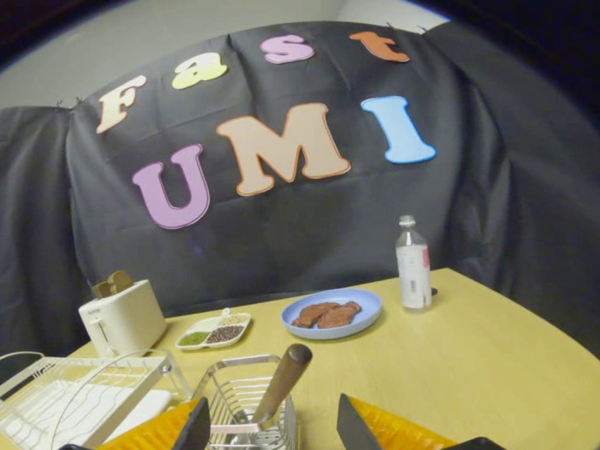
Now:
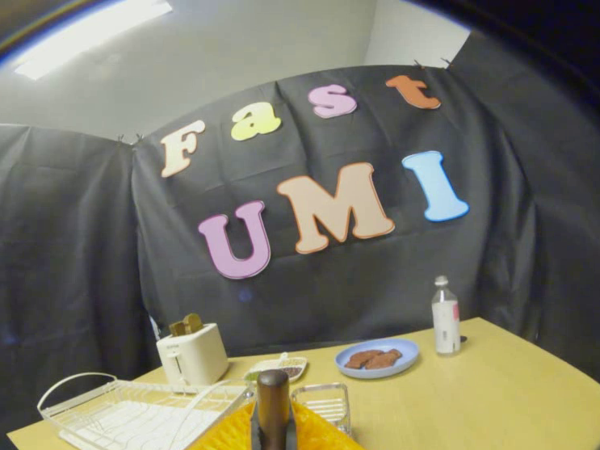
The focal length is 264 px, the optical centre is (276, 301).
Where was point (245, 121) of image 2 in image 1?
[189, 71]
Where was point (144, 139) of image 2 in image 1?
[83, 101]
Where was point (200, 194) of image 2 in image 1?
[135, 144]
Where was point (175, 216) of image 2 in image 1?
[109, 171]
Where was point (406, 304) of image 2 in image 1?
[366, 250]
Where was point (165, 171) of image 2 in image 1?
[100, 127]
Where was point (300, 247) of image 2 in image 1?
[242, 189]
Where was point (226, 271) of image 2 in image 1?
[163, 222]
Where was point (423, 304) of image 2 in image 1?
[386, 250]
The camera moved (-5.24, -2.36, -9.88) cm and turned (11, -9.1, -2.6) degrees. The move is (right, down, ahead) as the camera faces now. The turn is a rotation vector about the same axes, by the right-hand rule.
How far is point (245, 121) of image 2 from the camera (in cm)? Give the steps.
Match in image 1: (189, 71)
Lens distortion: too large to triangulate
Depth ≈ 87.2 cm
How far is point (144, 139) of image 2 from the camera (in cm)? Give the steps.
Match in image 1: (83, 101)
Lens distortion: too large to triangulate
Depth ≈ 101.4 cm
